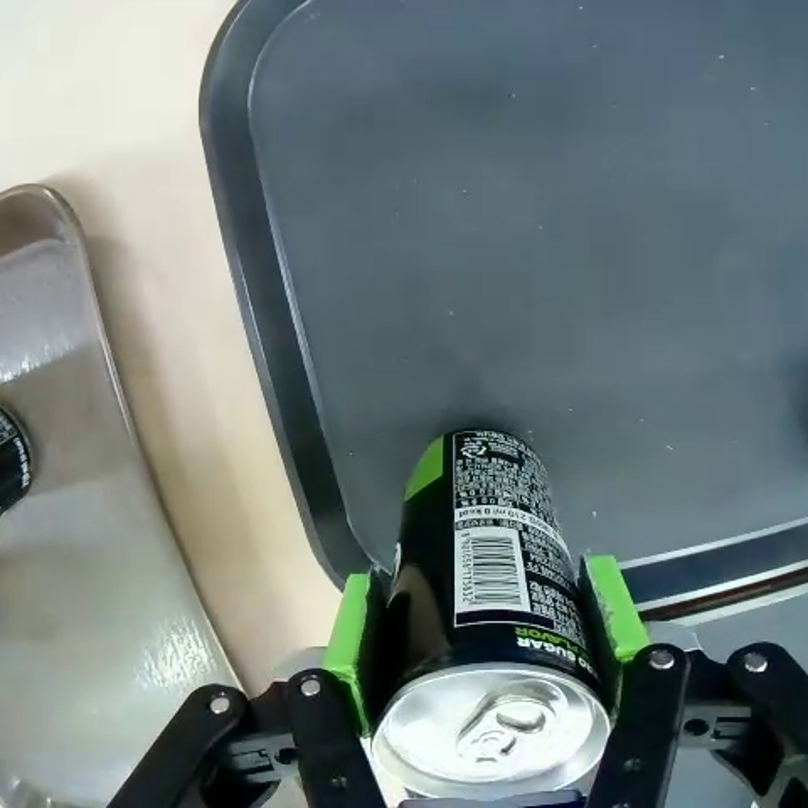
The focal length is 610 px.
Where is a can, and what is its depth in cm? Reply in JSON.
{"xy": [494, 714], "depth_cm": 10.1}
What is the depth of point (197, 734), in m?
0.082
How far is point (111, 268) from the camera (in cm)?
19.6
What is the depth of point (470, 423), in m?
0.221
